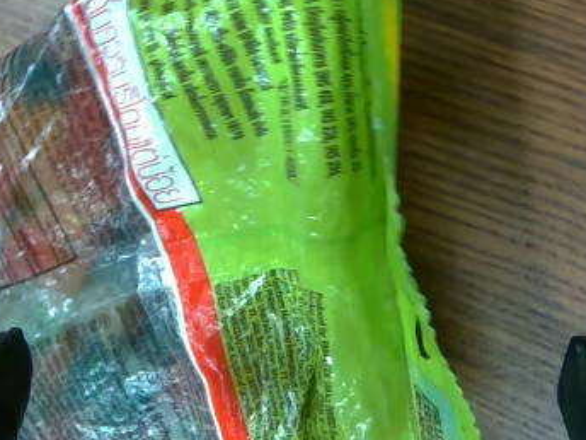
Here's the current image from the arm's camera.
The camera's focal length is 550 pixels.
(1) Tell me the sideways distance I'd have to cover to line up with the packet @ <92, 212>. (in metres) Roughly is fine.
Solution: Left 0.04 metres.
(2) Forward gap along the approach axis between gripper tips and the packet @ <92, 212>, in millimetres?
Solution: About 27 millimetres.
